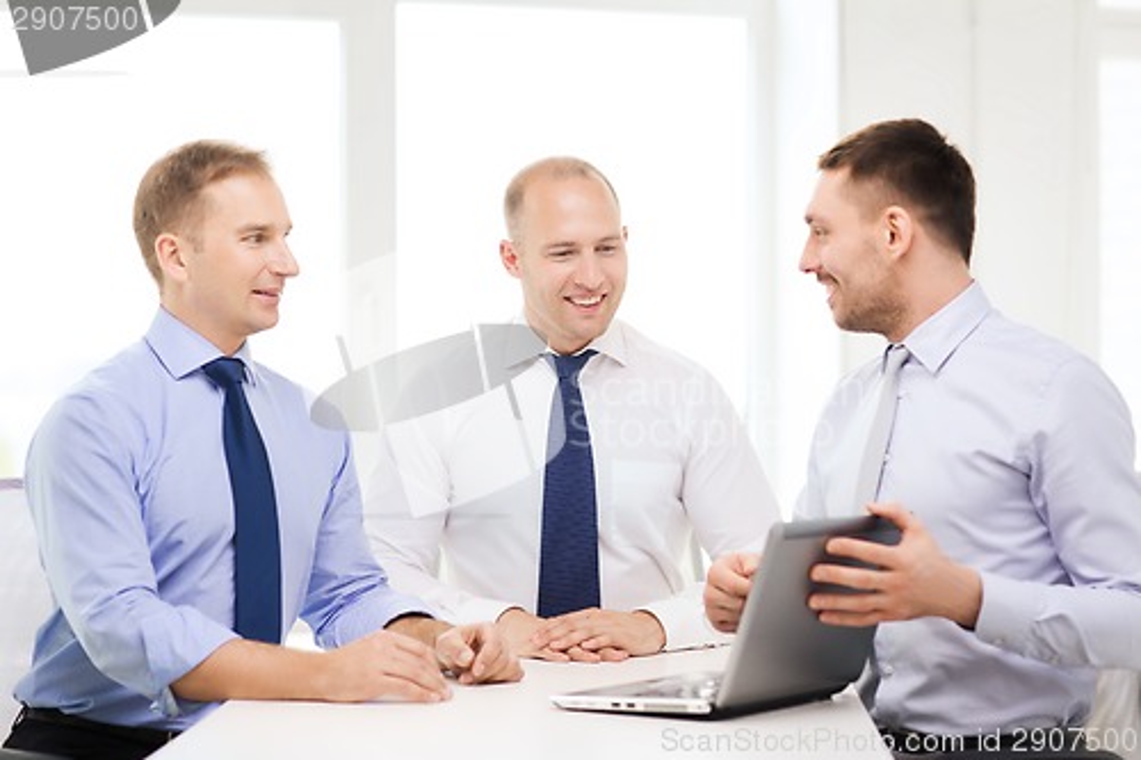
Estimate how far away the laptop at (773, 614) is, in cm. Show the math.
Opposite edges: (554, 704), (897, 527)
Real size ~ 36.2 cm
Apparent size = sqrt((897 - 554)**2 + (704 - 527)**2) = 386 px
Focal length ~ 3050 px
Distance from the camera = focal length * real size / apparent size = 3050 * 36.2 / 386 = 286.0 cm
